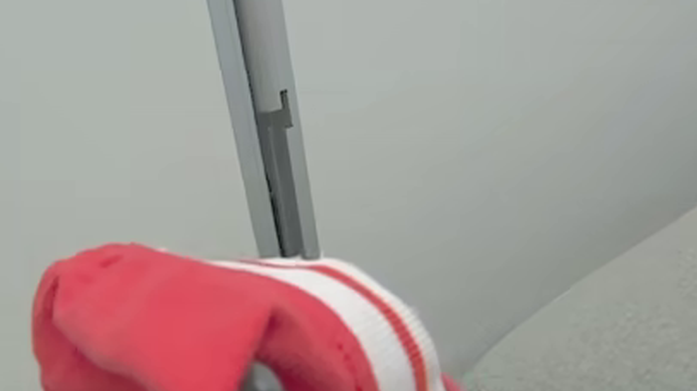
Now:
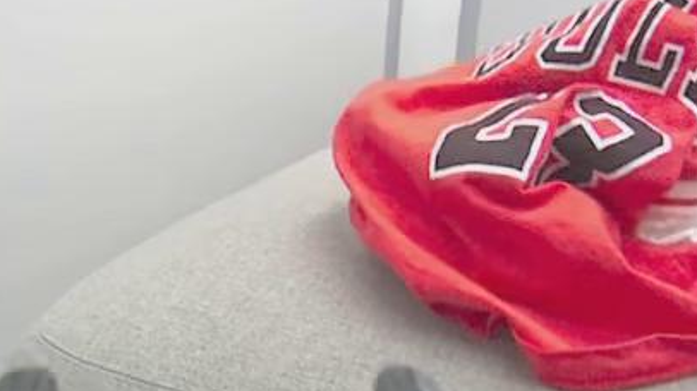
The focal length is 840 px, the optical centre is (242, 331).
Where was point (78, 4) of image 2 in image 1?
[480, 79]
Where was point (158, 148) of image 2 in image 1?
[550, 186]
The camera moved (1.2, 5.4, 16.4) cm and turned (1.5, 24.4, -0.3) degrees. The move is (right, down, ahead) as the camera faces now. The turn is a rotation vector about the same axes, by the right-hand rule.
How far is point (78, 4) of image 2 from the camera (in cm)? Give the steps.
In image 1: (480, 79)
Lens distortion: small
Without the rotation = (480, 79) rotated by (-1.5, -24.4, 0.3) degrees = (116, 110)
Disparity in y = 110 - 4 = 106 px
Pixels from centre = 110 - 331 = -221 px
Depth = (focal length × move down - pixels from centre × move ahead) / disparity = (840 × 5.4 - (-221) × 16.4) / 106 = (4536 - (-3624.4)) / 106 = 8160.4 / 106 = 77.0 cm
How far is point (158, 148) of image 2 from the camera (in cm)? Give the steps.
In image 1: (550, 186)
Lens distortion: small
Without the rotation = (550, 186) rotated by (-1.5, -24.4, 0.3) degrees = (180, 217)
Disparity in y = 217 - 148 = 69 px
Pixels from centre = 217 - 331 = -114 px
Depth = (focal length × move down - pixels from centre × move ahead) / disparity = (840 × 5.4 - (-114) × 16.4) / 69 = (4536 - (-1869.6)) / 69 = 6405.6 / 69 = 92.8 cm
